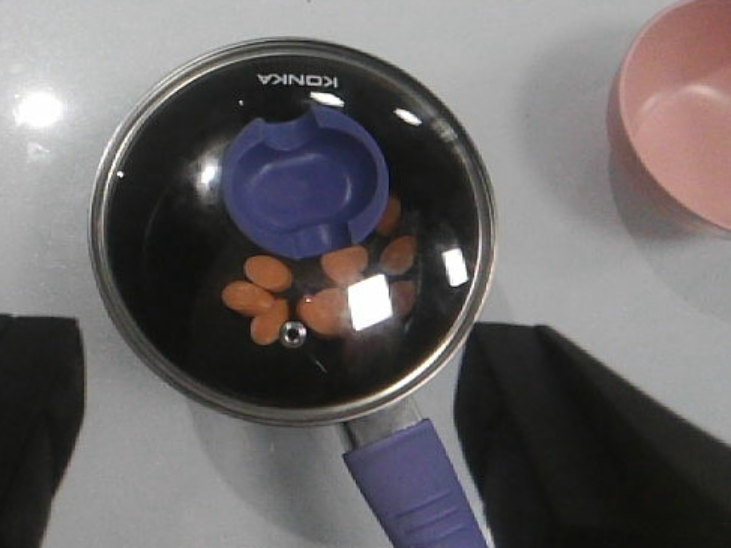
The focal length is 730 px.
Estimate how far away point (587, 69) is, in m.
0.437
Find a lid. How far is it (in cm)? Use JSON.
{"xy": [291, 207], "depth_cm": 27.0}
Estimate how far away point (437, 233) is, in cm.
31.2
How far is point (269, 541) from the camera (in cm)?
35.6
